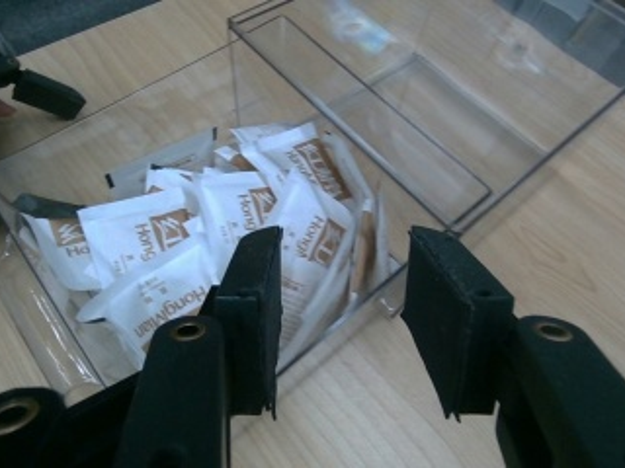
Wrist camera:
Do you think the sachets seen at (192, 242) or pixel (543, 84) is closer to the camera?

In this photo, of the sachets seen at (192, 242) and pixel (543, 84), the one closer to the camera is the sachets seen at (192, 242).

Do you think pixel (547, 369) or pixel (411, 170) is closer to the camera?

In this photo, of pixel (547, 369) and pixel (411, 170), the one closer to the camera is pixel (547, 369).

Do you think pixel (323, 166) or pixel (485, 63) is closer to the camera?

In this photo, of pixel (323, 166) and pixel (485, 63), the one closer to the camera is pixel (323, 166).

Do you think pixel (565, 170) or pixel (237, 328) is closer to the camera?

In this photo, of pixel (565, 170) and pixel (237, 328), the one closer to the camera is pixel (237, 328).

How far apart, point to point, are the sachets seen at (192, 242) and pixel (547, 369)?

The distance of the sachets seen at (192, 242) from pixel (547, 369) is about 15.9cm.

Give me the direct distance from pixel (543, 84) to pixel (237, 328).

The straight-line distance between pixel (543, 84) and pixel (237, 328) is 31.6cm.

